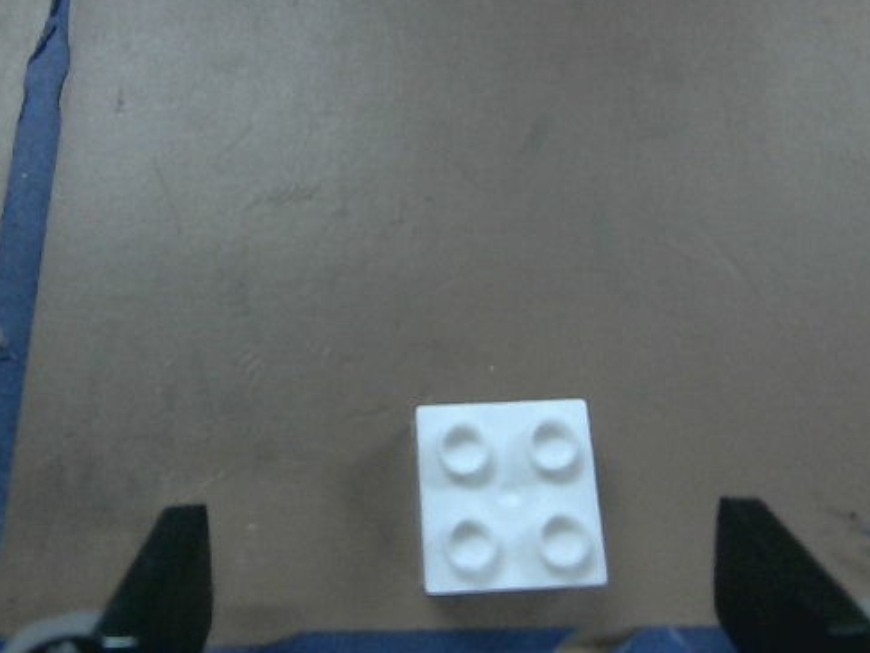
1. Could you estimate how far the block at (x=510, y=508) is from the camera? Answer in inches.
5.8 inches.
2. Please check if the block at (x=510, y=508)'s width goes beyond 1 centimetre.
Yes.
